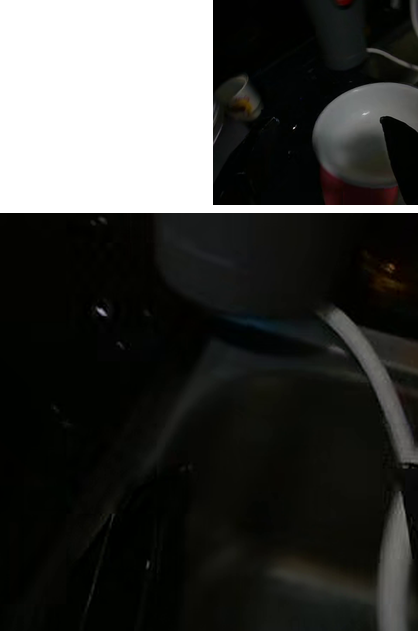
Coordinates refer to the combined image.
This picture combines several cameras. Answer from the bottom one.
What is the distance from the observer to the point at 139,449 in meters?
0.255

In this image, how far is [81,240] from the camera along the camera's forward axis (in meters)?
0.335

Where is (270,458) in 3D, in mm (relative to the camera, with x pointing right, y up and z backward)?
(36, -21, -343)

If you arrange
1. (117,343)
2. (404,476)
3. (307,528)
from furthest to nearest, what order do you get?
(307,528) > (117,343) > (404,476)

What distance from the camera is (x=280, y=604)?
1.308 ft

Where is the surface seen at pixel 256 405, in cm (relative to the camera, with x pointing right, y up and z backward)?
(2.6, 0.9, -32.2)

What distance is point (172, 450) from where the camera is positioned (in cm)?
28.5

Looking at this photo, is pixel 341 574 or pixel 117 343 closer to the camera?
pixel 117 343

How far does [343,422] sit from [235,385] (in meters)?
0.066

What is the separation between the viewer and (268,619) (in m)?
0.392

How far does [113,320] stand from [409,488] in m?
0.207

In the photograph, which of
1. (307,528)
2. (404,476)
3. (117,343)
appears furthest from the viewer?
(307,528)

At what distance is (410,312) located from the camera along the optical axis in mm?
327

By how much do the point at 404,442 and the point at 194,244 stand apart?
0.147 meters

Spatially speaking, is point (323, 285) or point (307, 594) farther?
point (307, 594)

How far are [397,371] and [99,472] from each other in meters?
0.172

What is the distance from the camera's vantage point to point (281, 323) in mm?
317

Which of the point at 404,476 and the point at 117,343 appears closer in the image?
the point at 404,476

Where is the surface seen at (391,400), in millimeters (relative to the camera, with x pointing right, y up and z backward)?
(92, 11, -285)

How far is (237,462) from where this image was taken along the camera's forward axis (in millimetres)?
338

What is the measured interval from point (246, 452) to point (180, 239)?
125 mm

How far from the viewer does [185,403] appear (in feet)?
0.969

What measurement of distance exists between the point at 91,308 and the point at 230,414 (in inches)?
3.69
